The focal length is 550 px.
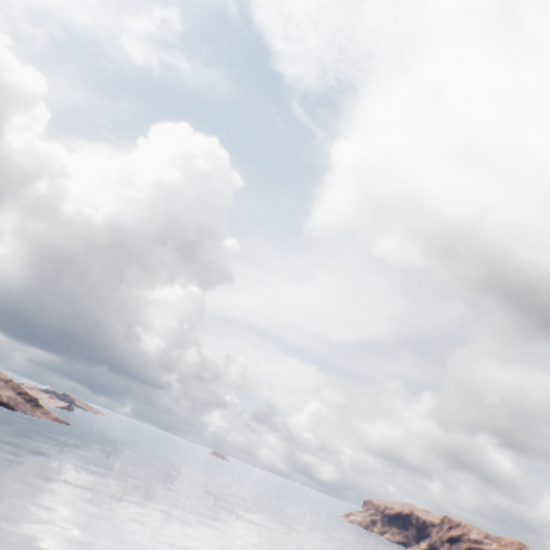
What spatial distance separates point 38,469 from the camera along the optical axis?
67112mm

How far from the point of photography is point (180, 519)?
69.6 m

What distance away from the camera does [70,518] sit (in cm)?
4863

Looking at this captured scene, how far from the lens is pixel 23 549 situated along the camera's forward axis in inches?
1389

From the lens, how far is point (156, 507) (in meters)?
72.1

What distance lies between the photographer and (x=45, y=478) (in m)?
63.1

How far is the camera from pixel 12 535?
3732cm
